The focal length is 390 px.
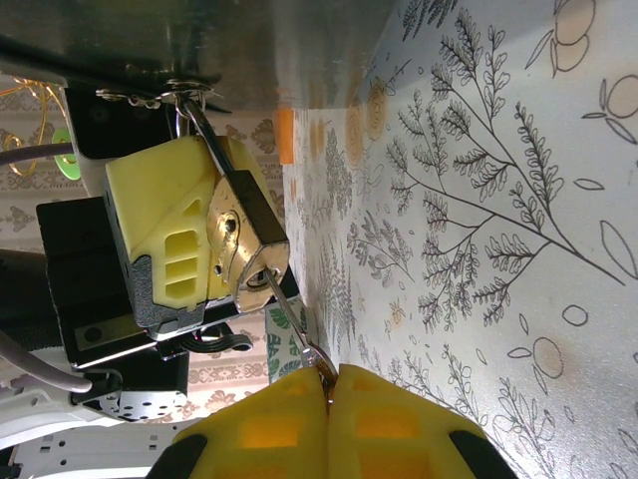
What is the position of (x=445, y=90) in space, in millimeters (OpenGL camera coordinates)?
(39, 47, -123)

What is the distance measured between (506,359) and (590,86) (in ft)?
0.219

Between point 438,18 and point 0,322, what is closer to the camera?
point 438,18

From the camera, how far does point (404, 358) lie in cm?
17.5

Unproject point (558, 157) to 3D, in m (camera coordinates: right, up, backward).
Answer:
(0.049, 0.017, -0.080)

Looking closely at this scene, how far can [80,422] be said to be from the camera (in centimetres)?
28.4

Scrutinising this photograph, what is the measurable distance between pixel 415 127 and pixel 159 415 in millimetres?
268

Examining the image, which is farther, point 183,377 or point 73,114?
point 183,377

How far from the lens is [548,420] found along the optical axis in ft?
0.287

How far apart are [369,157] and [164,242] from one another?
0.399ft

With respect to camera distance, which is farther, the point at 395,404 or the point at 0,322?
the point at 0,322

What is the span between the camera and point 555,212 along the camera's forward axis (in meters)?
0.082

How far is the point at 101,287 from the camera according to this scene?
0.523 ft

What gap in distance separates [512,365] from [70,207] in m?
0.174

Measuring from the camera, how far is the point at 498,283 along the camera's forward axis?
10.3 centimetres

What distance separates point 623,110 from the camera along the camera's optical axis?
65 mm

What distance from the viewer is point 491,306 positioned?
0.107 meters

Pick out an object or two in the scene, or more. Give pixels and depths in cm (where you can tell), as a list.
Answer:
- key [287,305]
- padlock [246,239]: 9.2 cm
